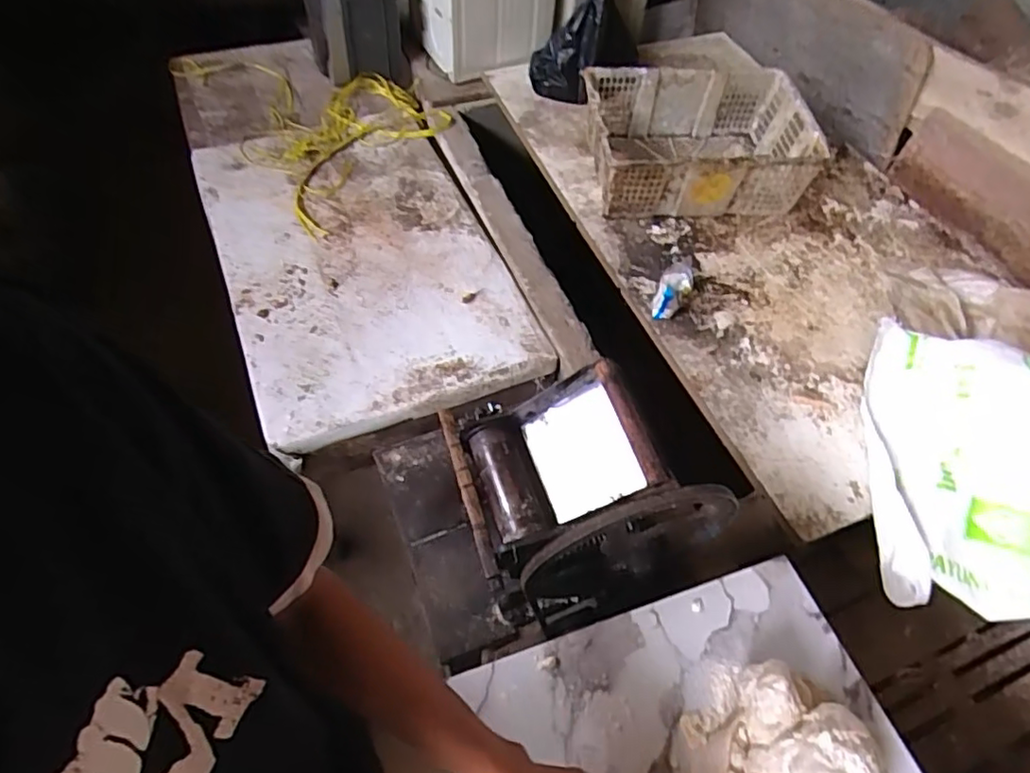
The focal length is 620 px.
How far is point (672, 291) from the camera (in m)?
1.151
